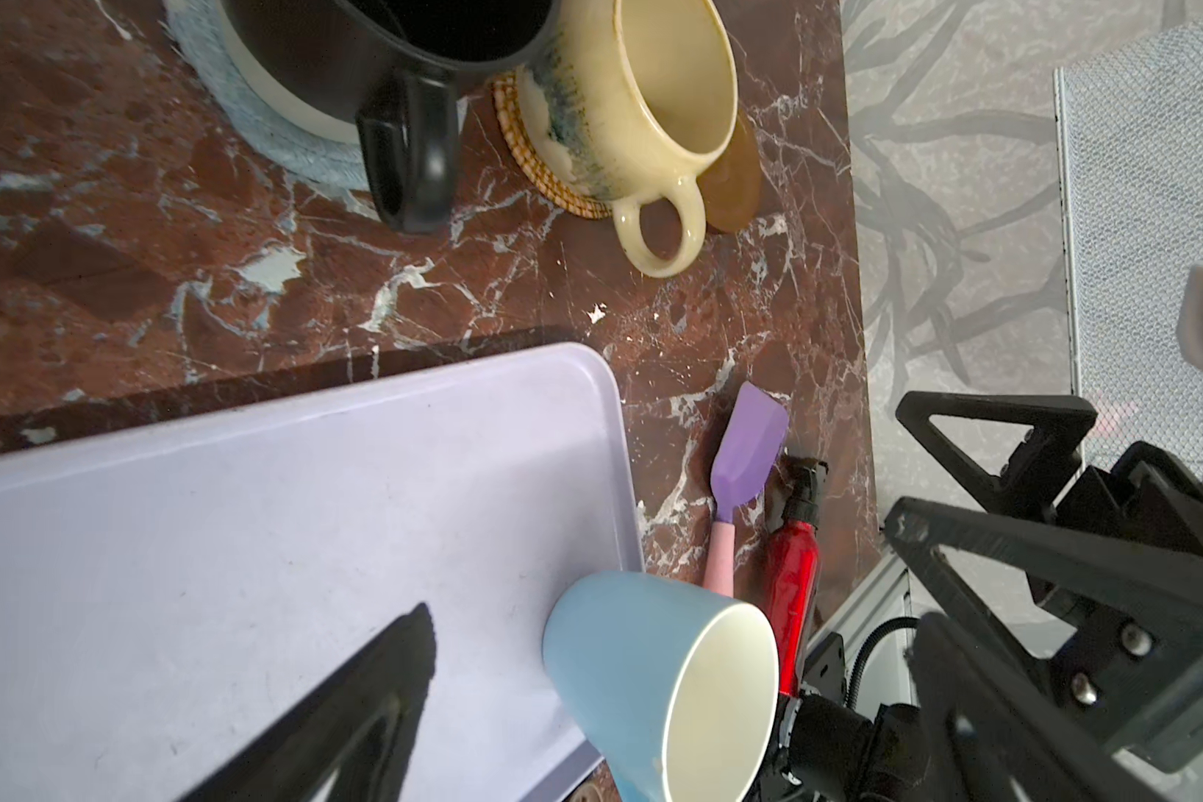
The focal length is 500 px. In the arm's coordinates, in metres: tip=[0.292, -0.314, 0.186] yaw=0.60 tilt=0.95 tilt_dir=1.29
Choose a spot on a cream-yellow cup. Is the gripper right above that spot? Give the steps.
Cream-yellow cup: at (626, 95)
Where the gripper would land: (366, 511)
Gap right in the image ≈ 0.061 m
Gap up in the image ≈ 0.160 m
Image right, in the arm's axes = (cos(yaw), sin(yaw)) = (cos(0.60), sin(0.60)) = (0.825, 0.565)
Image up, in the arm's axes = (-sin(yaw), cos(yaw)) = (-0.565, 0.825)
Move = gap right * image right + gap up * image up = 0.061 * (0.825, 0.565) + 0.160 * (-0.565, 0.825) = (-0.040, 0.166) m
New position = tip + move = (0.292, -0.314) + (-0.040, 0.166) = (0.252, -0.148) m
Length of the move = sqrt((-0.040)^2 + 0.166^2) = 0.171 m
Lined up (within 0.02 m)? 0.171 >= 0.02, so no
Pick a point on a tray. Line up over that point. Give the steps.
Tray: at (190, 558)
Where the gripper would land: (366, 511)
Gap right in the image ≈ -0.053 m
Gap up in the image ≈ -0.007 m
Image right, in the arm's axes = (cos(yaw), sin(yaw)) = (cos(0.60), sin(0.60)) = (0.825, 0.565)
Image up, in the arm's axes = (-sin(yaw), cos(yaw)) = (-0.565, 0.825)
Move = gap right * image right + gap up * image up = -0.053 * (0.825, 0.565) + (-0.007) * (-0.565, 0.825) = (-0.040, -0.036) m
New position = tip + move = (0.292, -0.314) + (-0.040, -0.036) = (0.252, -0.350) m
Length of the move = sqrt((-0.040)^2 + (-0.036)^2) = 0.054 m
Lined up to begin with (within 0.02 m)? 0.054 >= 0.02, so no
